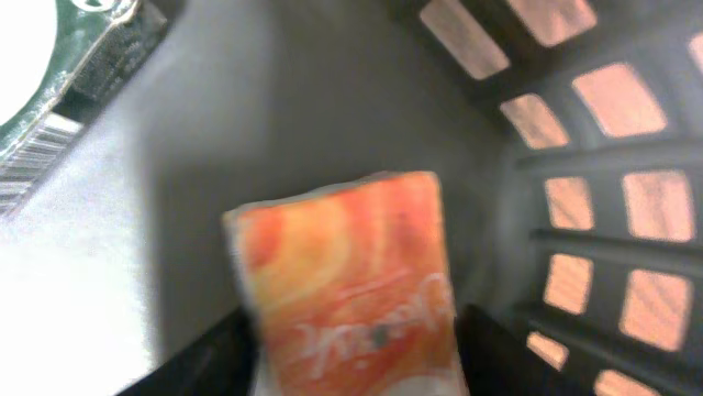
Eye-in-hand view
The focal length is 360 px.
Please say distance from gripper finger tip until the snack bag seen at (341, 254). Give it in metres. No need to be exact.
Approx. 0.02 metres.
